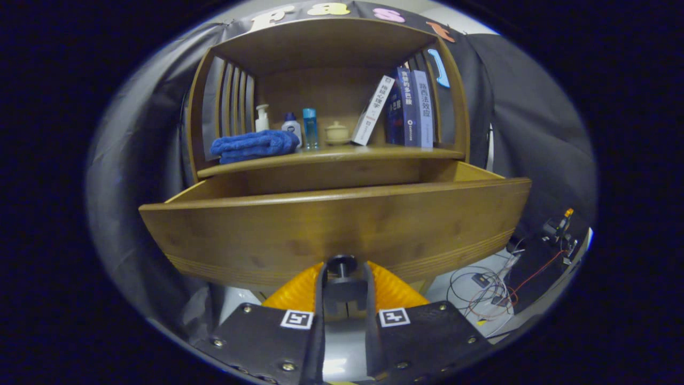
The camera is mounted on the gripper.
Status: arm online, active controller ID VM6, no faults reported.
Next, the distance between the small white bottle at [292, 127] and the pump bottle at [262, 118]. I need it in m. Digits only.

0.109

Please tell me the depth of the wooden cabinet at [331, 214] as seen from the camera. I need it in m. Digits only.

0.137

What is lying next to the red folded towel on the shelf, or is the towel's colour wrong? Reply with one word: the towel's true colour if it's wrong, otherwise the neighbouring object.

Blue

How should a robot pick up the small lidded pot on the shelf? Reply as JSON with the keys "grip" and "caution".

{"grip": "close gently around the sides of the body", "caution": "keep it upright so the lid does not fall off"}

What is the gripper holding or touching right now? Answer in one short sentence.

The gripper seems to be at the round knob on the front of the drawer.

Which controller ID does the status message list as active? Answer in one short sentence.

The active controller ID is VM6.

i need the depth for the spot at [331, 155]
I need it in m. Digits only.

0.270

